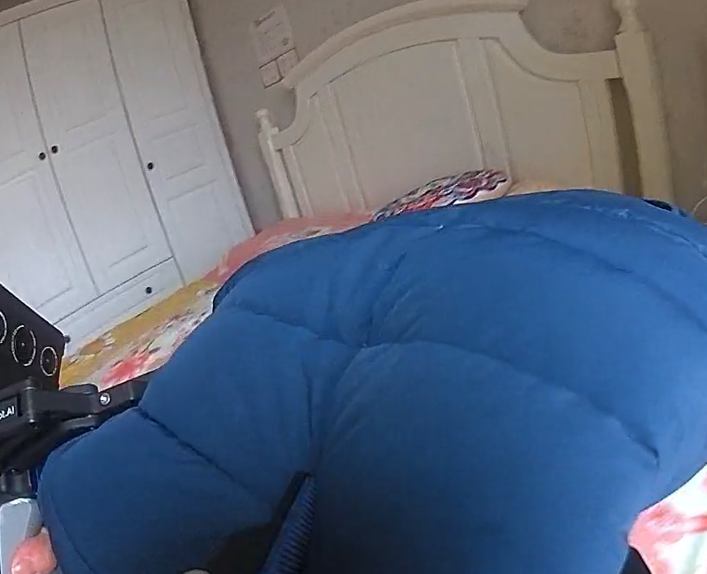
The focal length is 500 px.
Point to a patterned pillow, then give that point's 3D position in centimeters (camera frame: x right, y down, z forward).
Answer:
(448, 190), at (21.8, -23.2, 116.8)

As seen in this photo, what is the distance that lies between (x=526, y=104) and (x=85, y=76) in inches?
72.86

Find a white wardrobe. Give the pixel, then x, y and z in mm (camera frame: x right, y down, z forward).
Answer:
[33, 158], at (-1382, -596, 1784)

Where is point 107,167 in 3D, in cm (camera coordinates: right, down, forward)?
(-110.6, -56.2, 201.3)

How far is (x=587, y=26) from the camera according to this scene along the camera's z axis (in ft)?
3.281

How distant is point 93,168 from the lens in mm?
1972

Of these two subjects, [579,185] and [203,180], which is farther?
[203,180]

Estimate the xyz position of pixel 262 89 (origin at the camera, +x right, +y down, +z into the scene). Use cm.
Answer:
(-41.2, -84.9, 202.4)

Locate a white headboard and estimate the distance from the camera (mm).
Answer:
(464, 101), 1318 mm

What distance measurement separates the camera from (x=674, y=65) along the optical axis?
0.883 m

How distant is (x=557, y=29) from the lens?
41.82 inches

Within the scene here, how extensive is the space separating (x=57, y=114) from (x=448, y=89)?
1.649 metres

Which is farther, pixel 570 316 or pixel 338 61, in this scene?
pixel 338 61

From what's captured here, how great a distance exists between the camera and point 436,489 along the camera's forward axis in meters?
0.080

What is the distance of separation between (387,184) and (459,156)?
1.056 feet

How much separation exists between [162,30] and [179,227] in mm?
979

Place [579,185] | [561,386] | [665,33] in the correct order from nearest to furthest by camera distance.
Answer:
1. [561,386]
2. [665,33]
3. [579,185]

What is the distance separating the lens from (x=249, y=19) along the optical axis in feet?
6.249

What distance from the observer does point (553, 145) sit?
117.5 centimetres

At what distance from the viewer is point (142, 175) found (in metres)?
2.123
